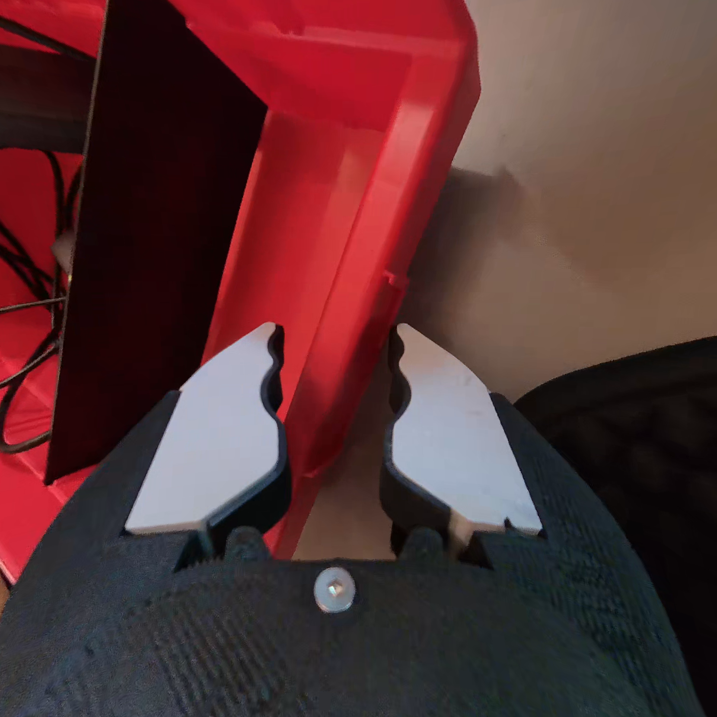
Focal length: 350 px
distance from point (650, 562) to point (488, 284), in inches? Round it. 4 in
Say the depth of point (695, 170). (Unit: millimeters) 116 mm
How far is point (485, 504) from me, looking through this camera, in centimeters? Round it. 7 cm
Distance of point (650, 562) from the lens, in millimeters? 117 mm
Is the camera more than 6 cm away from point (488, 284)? yes
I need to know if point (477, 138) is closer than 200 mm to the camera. yes
